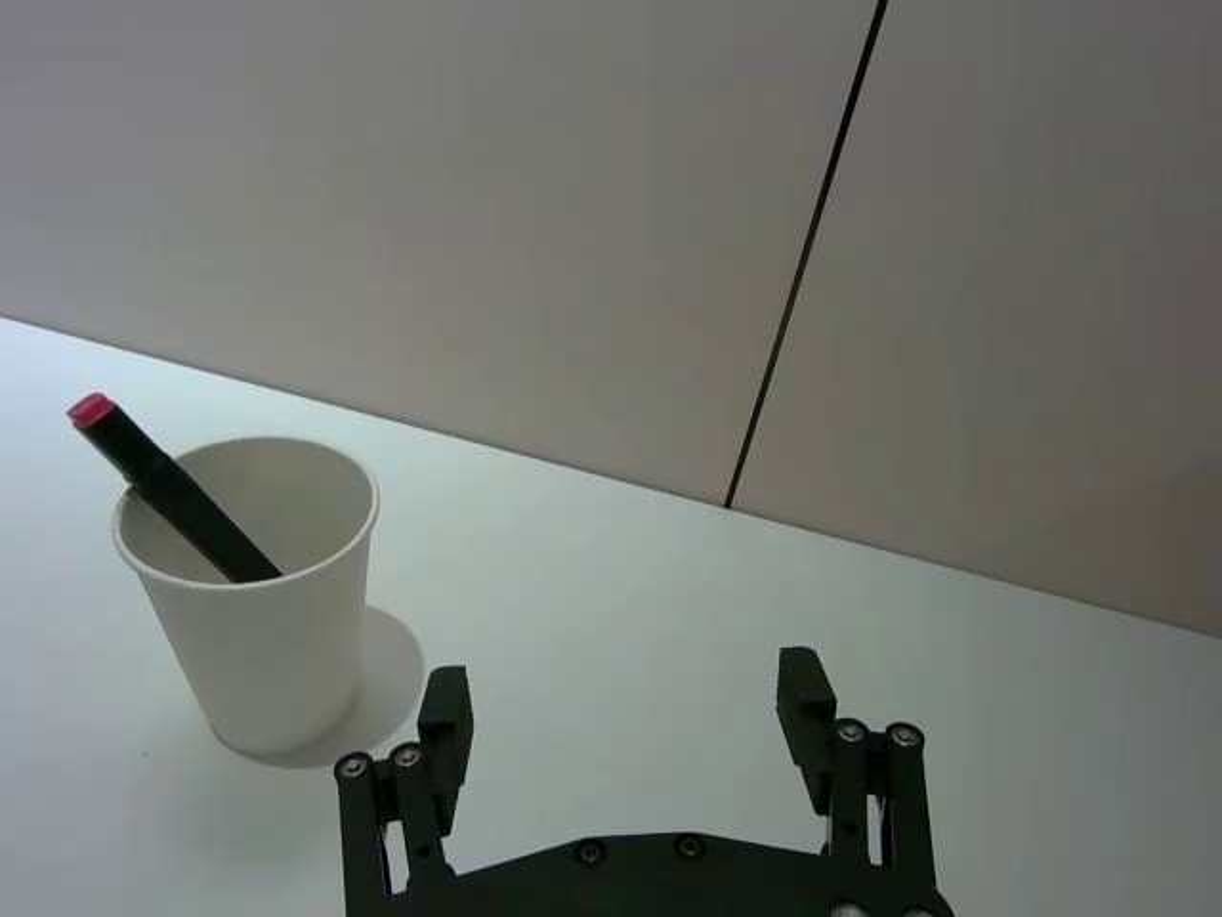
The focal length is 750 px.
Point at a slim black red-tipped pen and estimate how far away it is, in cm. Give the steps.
Position in the image: (178, 501)
Edges: (156, 511), (190, 477)
Apparent span = √((190 − 156)² + (511 − 477)²) = 48 px
True span ≈ 1.7 cm
Distance from the camera = focal length × true span ÷ apparent span = 750 × 1.7 ÷ 48 = 26.6 cm
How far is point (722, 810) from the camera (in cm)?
33.5
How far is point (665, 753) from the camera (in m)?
0.353
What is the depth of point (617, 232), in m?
0.420
